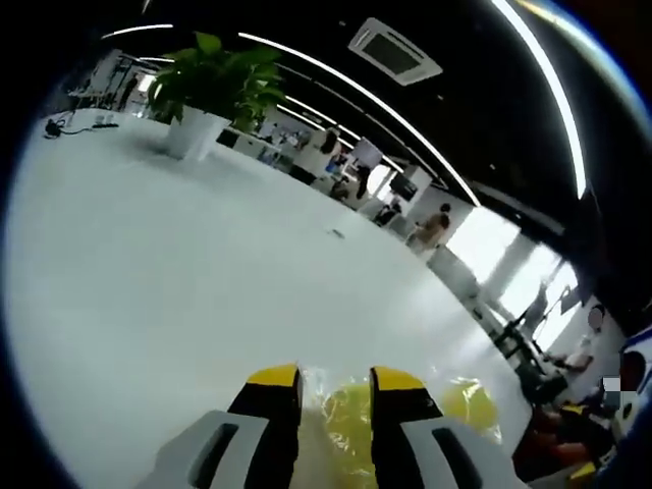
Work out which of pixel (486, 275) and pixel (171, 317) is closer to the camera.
pixel (171, 317)
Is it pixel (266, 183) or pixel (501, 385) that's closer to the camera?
pixel (501, 385)
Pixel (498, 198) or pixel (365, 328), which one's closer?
pixel (365, 328)
